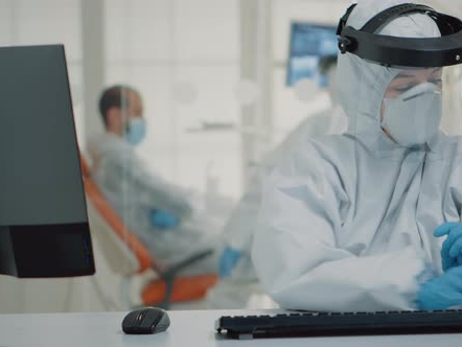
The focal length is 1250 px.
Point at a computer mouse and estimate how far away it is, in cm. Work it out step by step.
Location: (145, 321)
Opposite edges: (122, 324), (168, 318)
Size in the image = sqrt((168 - 122)^2 + (324 - 318)^2) = 46 px
True size: about 7.2 cm
Depth = focal length * true size / size in the image = 1250 * 7.2 / 46 = 195.7 cm
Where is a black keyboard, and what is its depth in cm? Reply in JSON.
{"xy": [361, 323], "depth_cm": 189.1}
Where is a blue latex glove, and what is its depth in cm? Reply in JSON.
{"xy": [461, 288], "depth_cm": 207.9}
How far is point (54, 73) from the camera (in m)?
1.910
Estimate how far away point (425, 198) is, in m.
2.363
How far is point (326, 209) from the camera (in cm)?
229.2
